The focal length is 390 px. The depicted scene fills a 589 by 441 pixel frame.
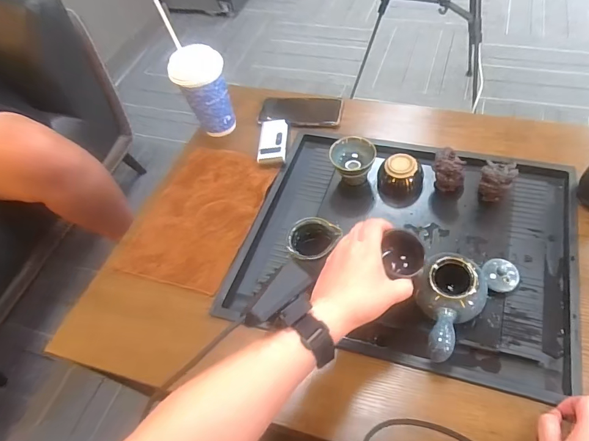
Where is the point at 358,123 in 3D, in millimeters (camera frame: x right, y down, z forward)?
(130, -186, 757)

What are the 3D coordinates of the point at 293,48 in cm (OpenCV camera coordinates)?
(1.4, -77.6, 184.5)

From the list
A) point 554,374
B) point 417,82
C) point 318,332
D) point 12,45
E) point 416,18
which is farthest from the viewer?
point 416,18

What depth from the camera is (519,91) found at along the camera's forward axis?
144.7 cm

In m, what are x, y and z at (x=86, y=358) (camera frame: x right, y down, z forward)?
(-0.276, 0.190, 0.566)

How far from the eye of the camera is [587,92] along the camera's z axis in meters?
1.394

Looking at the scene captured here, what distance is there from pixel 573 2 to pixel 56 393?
2429 millimetres

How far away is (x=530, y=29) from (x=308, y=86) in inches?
40.19

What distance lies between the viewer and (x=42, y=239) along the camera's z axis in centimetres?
112.5

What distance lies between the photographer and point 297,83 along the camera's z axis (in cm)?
164.3

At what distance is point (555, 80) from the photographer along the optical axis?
4.805ft

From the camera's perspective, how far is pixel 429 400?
1.460 feet

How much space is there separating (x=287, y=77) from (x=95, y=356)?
1.365 meters

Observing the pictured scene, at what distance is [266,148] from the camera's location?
704mm

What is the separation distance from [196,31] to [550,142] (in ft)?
5.614

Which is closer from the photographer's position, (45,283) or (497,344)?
(497,344)

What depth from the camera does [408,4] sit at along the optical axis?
1.765 meters

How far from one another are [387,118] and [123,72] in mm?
1394

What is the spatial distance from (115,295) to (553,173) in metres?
0.710

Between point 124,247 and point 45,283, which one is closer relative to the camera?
point 124,247

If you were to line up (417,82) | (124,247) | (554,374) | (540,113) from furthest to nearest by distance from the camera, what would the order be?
1. (417,82)
2. (540,113)
3. (124,247)
4. (554,374)

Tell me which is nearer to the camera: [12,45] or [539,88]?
[12,45]

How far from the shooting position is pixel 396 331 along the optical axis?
532mm
